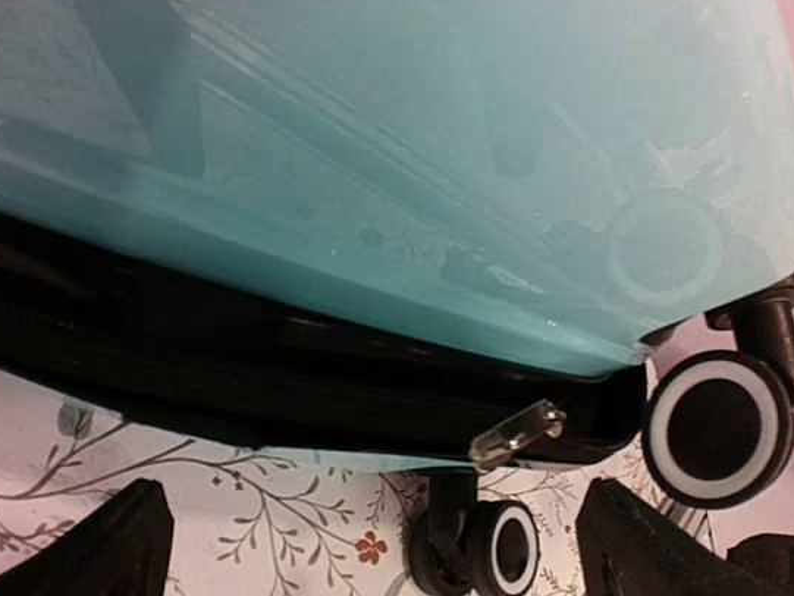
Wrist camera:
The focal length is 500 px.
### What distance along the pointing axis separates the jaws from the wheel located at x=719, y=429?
About 0.031 m along the axis.

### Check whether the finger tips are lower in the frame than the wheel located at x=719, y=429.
Yes.

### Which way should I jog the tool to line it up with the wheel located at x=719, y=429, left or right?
Right, no doubt.

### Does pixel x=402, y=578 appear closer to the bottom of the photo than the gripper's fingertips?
Yes.

